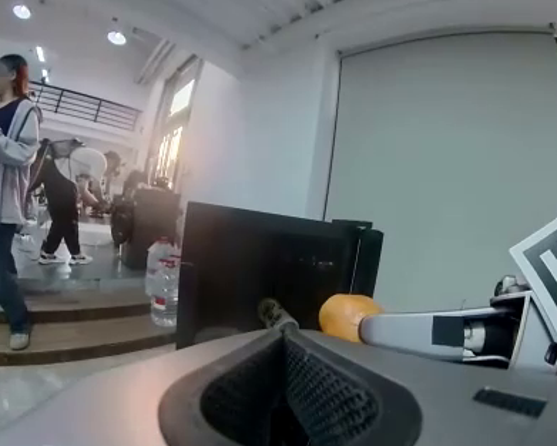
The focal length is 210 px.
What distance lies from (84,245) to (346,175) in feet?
10.924

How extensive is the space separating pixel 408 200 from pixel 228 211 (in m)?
1.379

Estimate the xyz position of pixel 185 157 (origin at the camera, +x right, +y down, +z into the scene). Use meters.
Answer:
(-1.392, -0.985, 3.038)

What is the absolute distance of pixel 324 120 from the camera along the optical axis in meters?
1.630

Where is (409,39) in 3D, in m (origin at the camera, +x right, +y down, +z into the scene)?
(1.098, -1.550, 1.315)

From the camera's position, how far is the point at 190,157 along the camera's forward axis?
9.657 ft

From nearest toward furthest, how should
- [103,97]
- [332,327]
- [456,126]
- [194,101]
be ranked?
[332,327], [456,126], [194,101], [103,97]

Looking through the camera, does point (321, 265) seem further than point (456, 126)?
No

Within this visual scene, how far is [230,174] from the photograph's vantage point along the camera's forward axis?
2238 millimetres

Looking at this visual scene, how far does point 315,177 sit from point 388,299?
1049 mm

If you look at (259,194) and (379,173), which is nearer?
(379,173)

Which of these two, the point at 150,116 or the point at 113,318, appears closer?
the point at 113,318

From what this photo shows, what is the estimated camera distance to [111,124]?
5074 millimetres

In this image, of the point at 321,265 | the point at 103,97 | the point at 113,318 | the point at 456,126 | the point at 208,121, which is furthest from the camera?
the point at 103,97

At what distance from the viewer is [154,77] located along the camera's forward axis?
18.037 feet

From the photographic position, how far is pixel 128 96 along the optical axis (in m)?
5.174

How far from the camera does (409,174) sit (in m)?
1.350

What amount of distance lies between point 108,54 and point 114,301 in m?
7.294

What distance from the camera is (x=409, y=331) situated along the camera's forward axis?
0.432ft

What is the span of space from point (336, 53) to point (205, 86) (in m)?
2.154

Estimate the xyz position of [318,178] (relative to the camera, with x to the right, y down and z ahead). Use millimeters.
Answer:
(308, -342, 1634)

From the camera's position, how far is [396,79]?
1408 mm

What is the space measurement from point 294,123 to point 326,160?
0.422 metres
